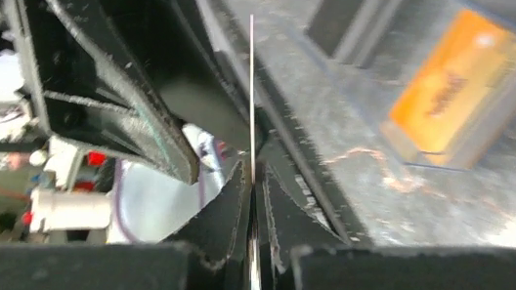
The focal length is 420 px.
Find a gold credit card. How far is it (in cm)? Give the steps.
Position in the image: (481, 52)
Opposite edges: (406, 132), (503, 28)
Size in the image = √((503 - 406)² + (132 - 28)²) = 142 px
Actual size ≈ 8.3 cm
Depth = focal length · actual size / size in the image = 420 · 8.3 / 142 = 24.5 cm
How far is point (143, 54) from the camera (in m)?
0.219
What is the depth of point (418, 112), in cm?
27.5
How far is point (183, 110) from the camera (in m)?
0.216
